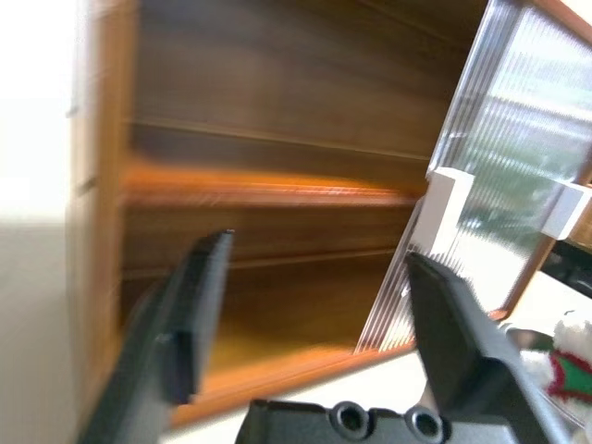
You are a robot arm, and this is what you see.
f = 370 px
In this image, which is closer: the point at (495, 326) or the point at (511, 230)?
the point at (495, 326)

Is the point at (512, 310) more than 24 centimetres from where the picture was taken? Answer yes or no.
yes

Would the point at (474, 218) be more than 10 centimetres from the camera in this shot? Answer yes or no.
yes

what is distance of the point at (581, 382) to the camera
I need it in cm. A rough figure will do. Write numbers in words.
thirty-three centimetres

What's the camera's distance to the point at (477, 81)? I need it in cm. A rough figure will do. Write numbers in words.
twenty-three centimetres

